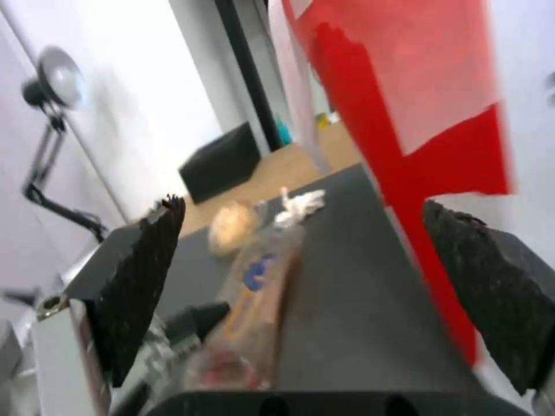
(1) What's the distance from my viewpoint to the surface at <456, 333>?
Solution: 7.6 inches.
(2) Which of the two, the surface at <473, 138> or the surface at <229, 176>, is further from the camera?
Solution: The surface at <229, 176>.
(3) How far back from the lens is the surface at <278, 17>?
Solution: 6.5 inches.
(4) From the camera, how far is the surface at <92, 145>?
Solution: 41.0 inches.
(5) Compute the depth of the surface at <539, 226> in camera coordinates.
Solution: 4.6 inches.
